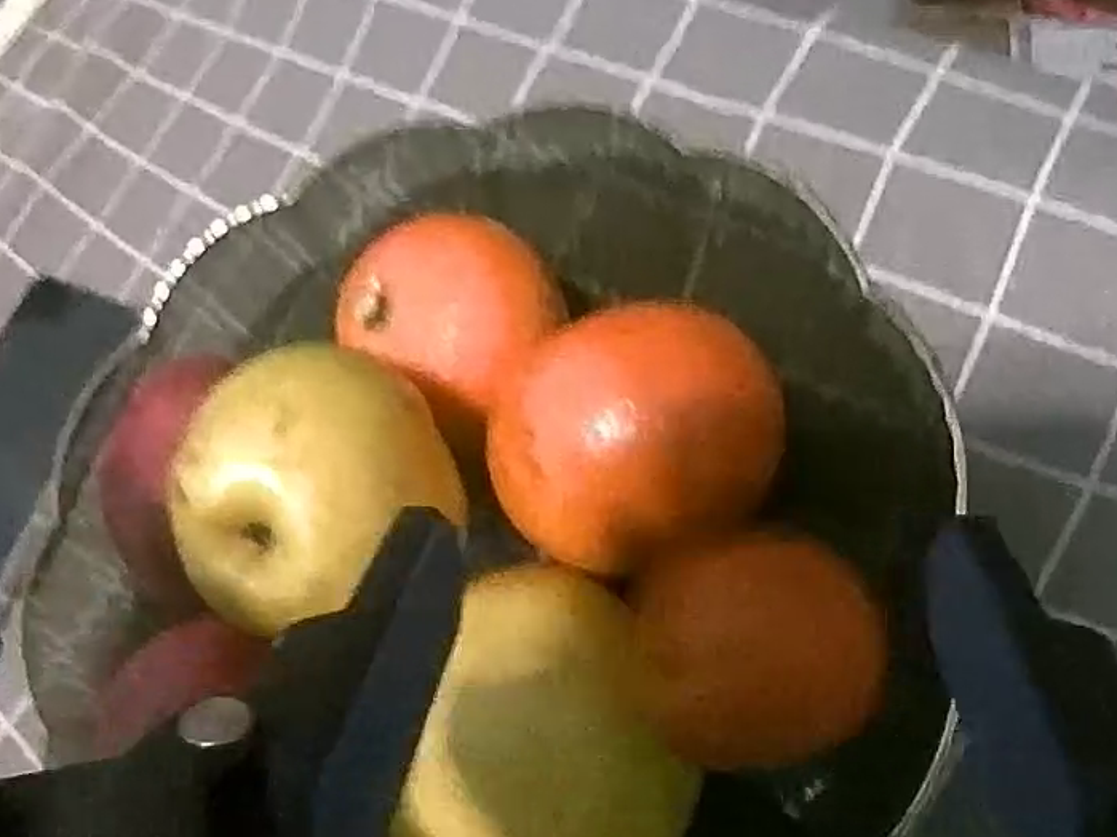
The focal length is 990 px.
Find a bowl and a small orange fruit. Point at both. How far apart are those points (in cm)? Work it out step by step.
Bowl: pixel (630, 216), depth ≈ 25.5 cm
Small orange fruit: pixel (638, 433), depth ≈ 19.5 cm
Offset in the image plane ≈ 4.8 cm
Depth offset = 25.5 − 19.5 = 6.0 cm
Straight-line distance = √(offset in the image plane² + depth offset²) = √(4.8² + 6.0²) = 7.7 cm
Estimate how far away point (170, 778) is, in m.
0.064
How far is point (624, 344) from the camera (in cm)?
20.2
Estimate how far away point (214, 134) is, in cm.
35.0
